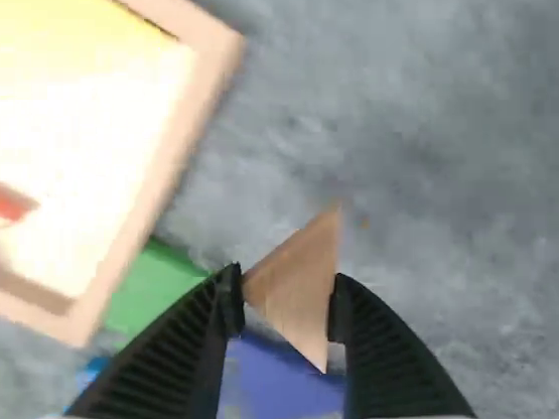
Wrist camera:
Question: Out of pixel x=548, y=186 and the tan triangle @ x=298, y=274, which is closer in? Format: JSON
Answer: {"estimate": "tan triangle @ x=298, y=274"}

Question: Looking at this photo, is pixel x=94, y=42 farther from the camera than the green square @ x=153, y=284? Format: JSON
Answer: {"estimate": false}

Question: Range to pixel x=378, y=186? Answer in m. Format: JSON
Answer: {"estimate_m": 0.148}

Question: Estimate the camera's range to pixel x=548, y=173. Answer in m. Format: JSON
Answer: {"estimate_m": 0.146}

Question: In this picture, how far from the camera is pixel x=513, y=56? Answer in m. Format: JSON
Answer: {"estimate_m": 0.133}

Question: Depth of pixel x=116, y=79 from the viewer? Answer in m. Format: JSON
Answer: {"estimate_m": 0.129}

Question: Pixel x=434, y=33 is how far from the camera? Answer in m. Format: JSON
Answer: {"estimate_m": 0.130}

